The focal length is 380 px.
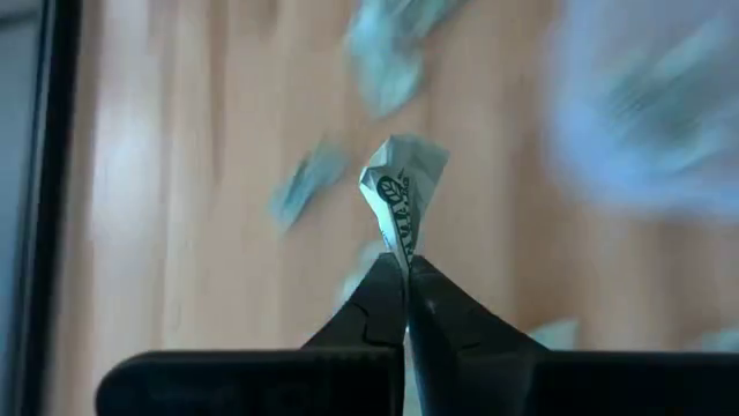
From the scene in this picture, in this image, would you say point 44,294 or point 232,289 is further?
point 44,294

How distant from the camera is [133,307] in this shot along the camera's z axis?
256mm

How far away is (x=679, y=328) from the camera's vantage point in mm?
182

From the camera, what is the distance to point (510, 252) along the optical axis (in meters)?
0.205

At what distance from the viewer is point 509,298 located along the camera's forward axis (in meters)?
0.202

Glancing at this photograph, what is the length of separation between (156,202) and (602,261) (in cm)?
28.4

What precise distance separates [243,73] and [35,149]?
0.183 metres

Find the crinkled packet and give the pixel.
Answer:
(405, 245)

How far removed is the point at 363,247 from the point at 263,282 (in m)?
0.068

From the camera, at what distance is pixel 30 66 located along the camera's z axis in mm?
298

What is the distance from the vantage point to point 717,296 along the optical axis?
18.0 cm

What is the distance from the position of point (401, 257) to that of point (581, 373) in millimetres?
67

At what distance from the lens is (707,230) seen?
0.185 m

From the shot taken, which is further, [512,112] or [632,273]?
[512,112]

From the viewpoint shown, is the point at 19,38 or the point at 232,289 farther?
the point at 19,38

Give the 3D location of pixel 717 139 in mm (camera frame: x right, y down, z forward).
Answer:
(177, -37, 190)

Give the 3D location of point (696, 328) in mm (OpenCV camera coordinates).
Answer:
(158, 57, 180)

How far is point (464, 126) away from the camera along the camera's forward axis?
0.726 ft
